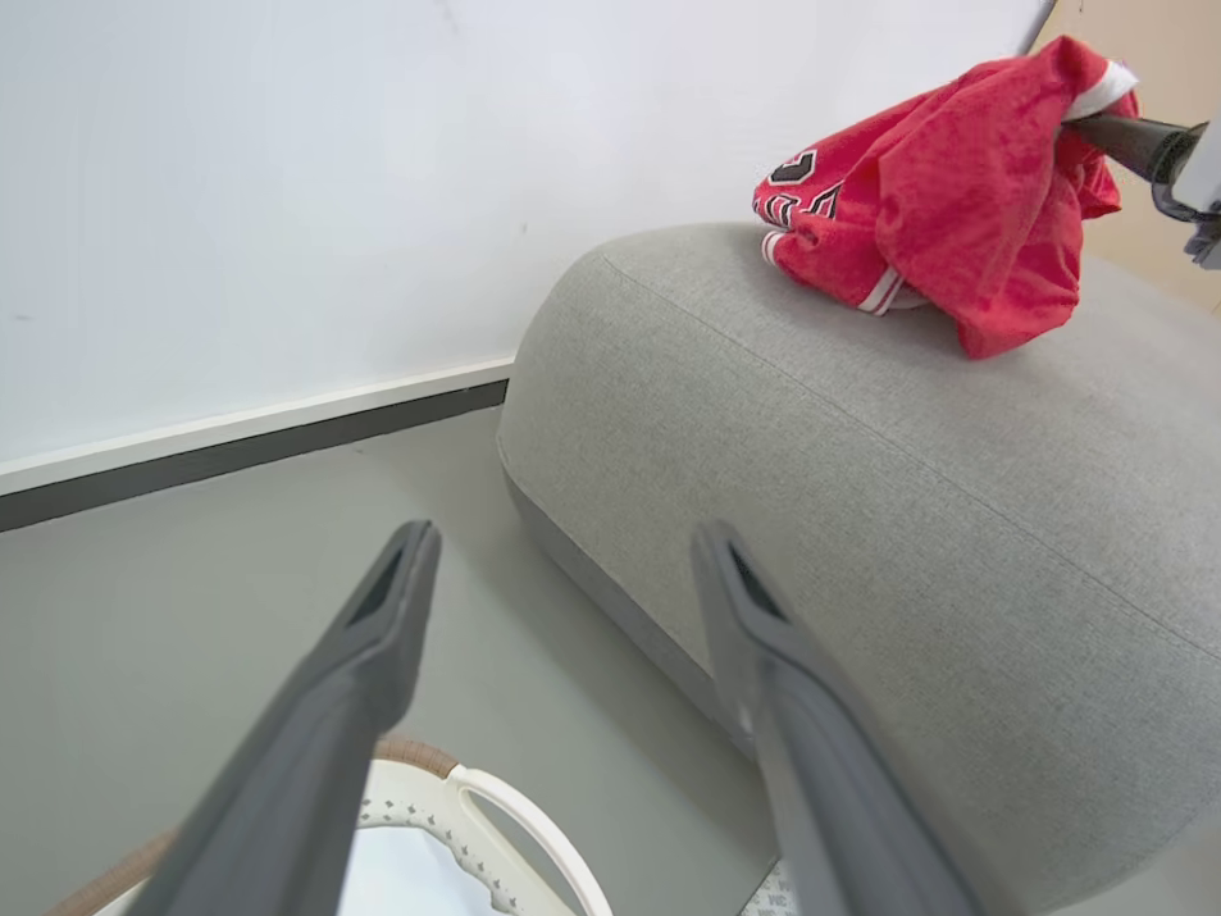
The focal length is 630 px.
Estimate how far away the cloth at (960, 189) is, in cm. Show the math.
Real size ~ 16.8 cm
Opposite edges: (917, 97), (1031, 338)
Size in pixels = sqrt((1031 - 917)**2 + (338 - 97)**2) = 267 px
Depth = focal length * real size / size in pixels = 630 * 16.8 / 267 = 39.6 cm
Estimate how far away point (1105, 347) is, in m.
0.488
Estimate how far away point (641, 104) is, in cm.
73.0
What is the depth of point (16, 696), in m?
0.452
